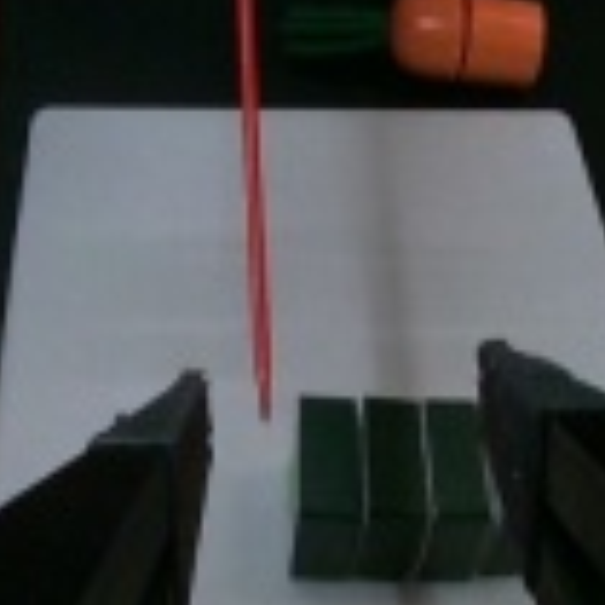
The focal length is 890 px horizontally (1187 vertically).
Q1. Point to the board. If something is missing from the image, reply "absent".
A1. x=521, y=233

